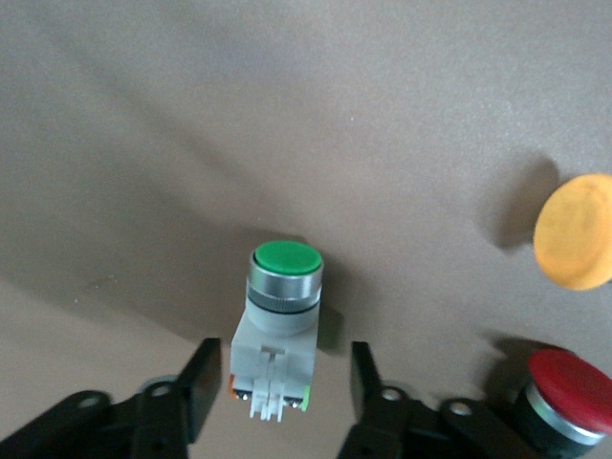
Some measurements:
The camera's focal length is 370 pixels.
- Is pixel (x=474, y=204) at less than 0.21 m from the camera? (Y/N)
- Y
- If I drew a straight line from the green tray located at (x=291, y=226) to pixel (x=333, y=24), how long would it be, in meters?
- This photo doesn't show any green tray.
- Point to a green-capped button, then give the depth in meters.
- (x=282, y=316), 0.126 m
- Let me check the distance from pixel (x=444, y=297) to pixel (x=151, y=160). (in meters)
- 0.130 m
